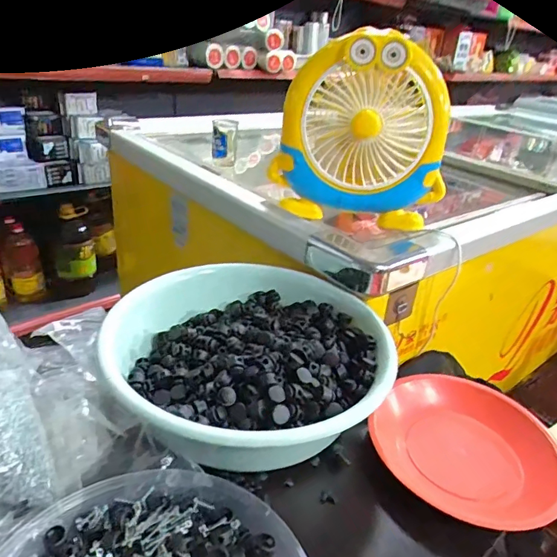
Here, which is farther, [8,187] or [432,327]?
[8,187]

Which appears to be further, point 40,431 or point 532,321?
point 532,321

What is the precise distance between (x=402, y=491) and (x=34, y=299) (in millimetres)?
1813

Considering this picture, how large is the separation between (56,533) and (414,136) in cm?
65.1

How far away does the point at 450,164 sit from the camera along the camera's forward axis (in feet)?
4.87

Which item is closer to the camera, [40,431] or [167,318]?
[40,431]

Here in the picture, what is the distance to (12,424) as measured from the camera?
1.265 ft

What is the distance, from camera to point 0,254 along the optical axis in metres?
1.78

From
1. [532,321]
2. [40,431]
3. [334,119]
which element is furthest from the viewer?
[532,321]

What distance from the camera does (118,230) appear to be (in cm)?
131.0

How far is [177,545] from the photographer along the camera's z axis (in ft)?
1.20

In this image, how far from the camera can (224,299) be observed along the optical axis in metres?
0.64

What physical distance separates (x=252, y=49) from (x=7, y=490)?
2.04m

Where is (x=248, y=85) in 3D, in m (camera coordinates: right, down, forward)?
(-0.133, -0.859, 2.092)

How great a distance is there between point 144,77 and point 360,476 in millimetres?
1827

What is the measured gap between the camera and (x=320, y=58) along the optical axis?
670mm

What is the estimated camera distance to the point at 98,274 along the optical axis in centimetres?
196.8

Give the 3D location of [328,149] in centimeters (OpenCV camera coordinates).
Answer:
(7.4, -19.3, 70.2)

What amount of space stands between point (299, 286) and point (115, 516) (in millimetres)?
338

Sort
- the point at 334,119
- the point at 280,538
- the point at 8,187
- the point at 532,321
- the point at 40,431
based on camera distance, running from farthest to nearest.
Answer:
1. the point at 8,187
2. the point at 532,321
3. the point at 334,119
4. the point at 40,431
5. the point at 280,538

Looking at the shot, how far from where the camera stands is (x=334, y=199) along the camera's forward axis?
736 millimetres

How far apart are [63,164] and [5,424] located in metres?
1.58

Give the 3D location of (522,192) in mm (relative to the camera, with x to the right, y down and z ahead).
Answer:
(602, -212, 1157)
